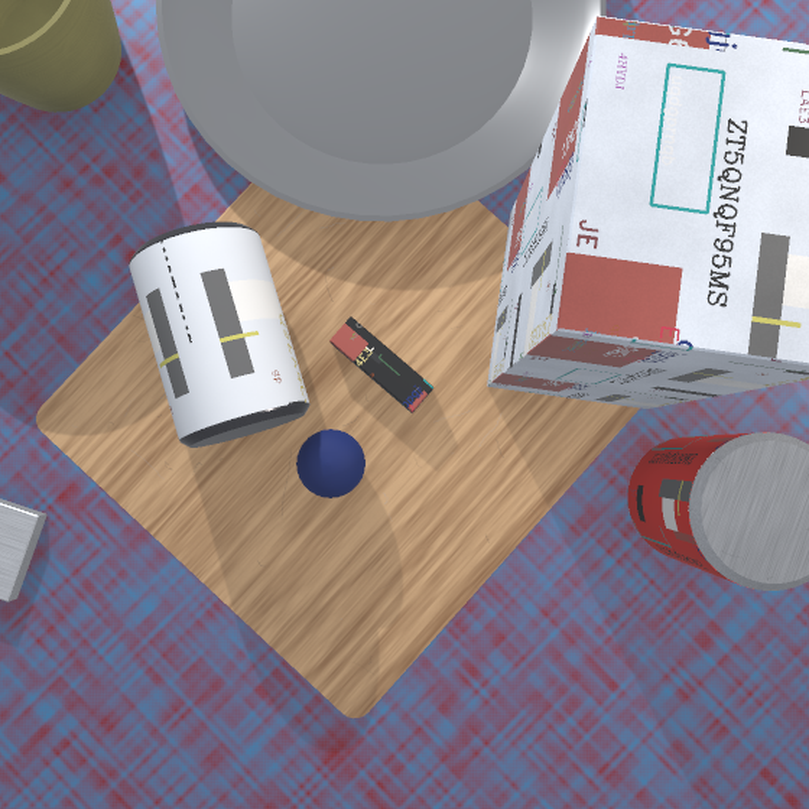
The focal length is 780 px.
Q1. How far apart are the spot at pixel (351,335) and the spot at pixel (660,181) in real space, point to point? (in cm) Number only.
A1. 23

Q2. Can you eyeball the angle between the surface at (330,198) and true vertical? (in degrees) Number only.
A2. 62

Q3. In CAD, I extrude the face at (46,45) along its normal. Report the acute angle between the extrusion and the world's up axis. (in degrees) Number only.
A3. 88

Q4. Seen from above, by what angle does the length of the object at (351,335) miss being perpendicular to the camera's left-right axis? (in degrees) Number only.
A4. 49

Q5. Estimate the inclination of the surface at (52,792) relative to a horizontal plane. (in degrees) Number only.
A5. 0

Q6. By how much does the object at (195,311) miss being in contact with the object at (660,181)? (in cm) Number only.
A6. 10

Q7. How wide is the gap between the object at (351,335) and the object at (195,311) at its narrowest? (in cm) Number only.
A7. 2

